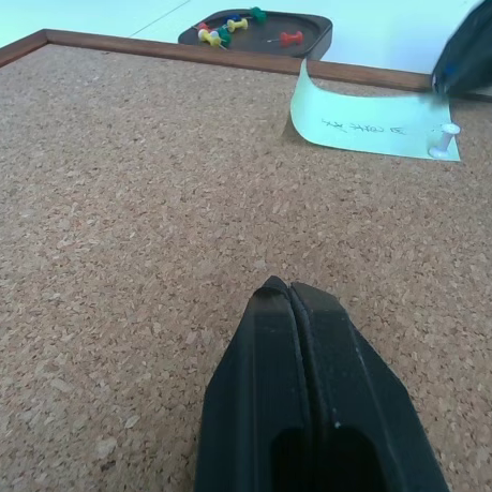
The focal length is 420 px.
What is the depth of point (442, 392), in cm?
9.3
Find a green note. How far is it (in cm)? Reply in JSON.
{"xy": [394, 125], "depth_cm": 17.8}
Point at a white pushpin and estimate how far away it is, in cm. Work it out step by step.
Pixel: (440, 152)
Edges: (435, 158), (453, 123)
Size in the image = √((453 − 435)² + (158 − 123)²) = 39 px
Physical size ≈ 1.4 cm
Distance from the camera = focal length × physical size ÷ size in the image = 420 × 1.4 ÷ 39 = 15.1 cm
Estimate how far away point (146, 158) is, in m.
0.163
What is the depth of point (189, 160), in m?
0.162
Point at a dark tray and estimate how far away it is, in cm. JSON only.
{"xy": [315, 27], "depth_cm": 27.9}
